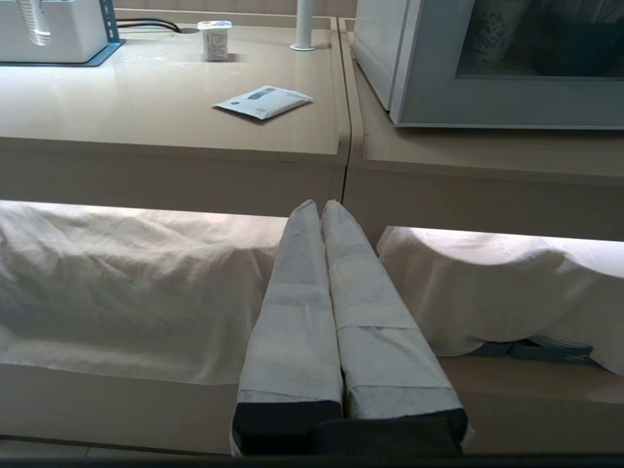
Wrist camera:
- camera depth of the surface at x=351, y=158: 20.5 inches.
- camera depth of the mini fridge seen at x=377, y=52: 25.6 inches.
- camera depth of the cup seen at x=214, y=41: 30.8 inches.
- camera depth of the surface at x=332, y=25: 39.5 inches.
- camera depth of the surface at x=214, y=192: 21.9 inches.
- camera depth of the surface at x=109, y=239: 32.8 inches.
